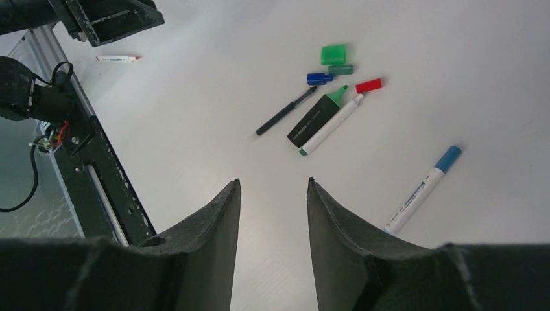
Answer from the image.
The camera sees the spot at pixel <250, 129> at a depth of 40.1 cm.
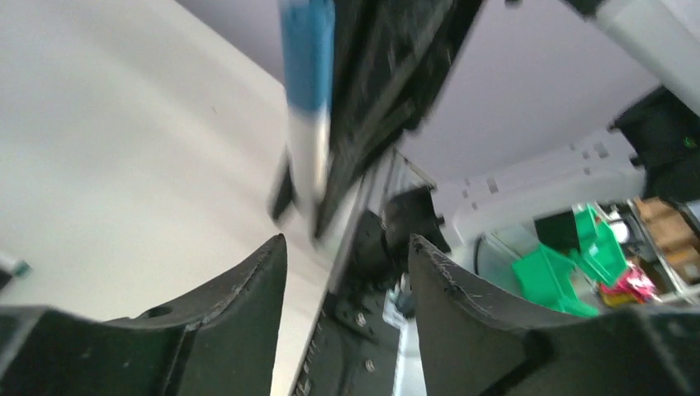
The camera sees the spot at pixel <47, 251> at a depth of 29.3 cm.
